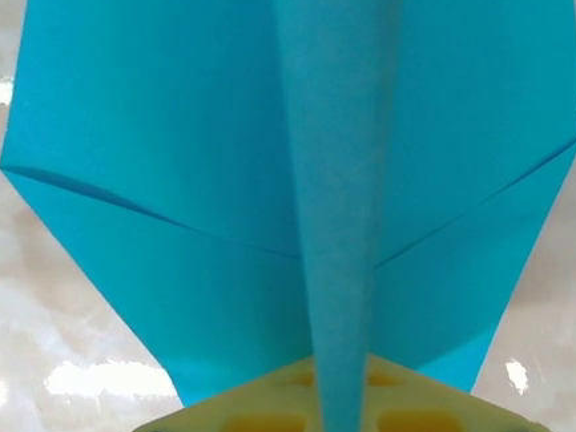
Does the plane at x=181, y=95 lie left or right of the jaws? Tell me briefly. Left for the plane at x=181, y=95.
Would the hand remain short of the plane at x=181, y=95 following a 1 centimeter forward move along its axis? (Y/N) Y
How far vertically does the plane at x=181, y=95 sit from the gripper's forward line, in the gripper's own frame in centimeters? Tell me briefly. Estimate: 4.6 centimeters up.
